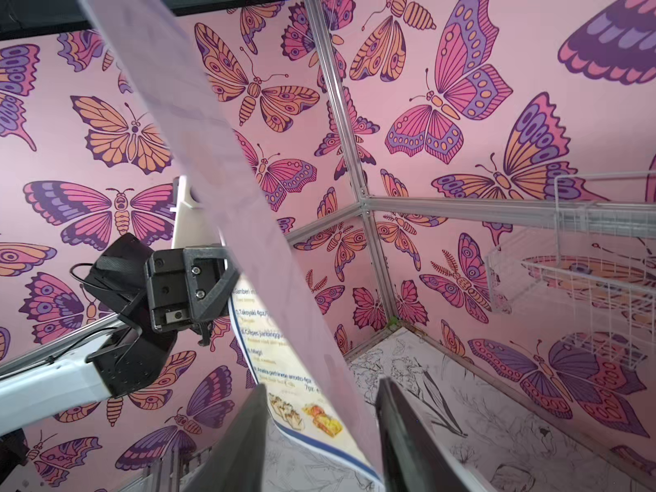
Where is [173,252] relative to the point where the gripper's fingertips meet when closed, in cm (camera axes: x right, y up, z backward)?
(-14.5, 4.4, -16.3)

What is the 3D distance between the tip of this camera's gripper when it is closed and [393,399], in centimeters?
2.5

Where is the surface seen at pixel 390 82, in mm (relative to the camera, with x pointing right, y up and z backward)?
(137, 341, -613)

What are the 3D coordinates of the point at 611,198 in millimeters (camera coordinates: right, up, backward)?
(368, 58, -364)

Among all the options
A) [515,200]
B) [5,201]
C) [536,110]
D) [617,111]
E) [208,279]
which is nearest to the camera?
[208,279]

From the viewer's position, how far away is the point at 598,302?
0.42m

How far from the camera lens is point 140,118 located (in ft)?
2.02

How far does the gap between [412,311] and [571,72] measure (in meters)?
0.68

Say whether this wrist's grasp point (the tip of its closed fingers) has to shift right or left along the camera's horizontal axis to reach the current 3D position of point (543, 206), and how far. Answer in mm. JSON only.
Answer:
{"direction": "right", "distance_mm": 313}

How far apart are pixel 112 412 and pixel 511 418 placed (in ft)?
2.96

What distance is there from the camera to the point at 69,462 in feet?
2.14

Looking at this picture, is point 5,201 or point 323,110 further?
point 323,110

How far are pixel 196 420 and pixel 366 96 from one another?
926mm

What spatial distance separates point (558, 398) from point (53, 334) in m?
1.06

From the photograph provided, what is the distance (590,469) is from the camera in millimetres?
464

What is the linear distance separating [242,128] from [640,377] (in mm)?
869

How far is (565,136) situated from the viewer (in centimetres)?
38.2

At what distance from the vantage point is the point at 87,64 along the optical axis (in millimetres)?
565

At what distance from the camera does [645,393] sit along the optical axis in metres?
0.41

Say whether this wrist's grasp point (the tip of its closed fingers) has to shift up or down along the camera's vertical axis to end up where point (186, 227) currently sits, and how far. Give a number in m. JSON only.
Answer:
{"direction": "up", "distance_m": 0.067}

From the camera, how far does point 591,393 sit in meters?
0.48

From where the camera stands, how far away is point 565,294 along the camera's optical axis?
463 millimetres

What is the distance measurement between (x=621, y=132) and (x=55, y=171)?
953mm

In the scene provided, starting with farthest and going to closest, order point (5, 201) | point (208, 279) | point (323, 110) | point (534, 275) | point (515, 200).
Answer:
point (323, 110), point (5, 201), point (534, 275), point (515, 200), point (208, 279)

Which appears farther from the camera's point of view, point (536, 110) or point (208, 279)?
point (536, 110)

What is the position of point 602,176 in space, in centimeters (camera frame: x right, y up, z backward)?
(35.6, 8.5, -36.4)

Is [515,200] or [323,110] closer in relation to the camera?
[515,200]
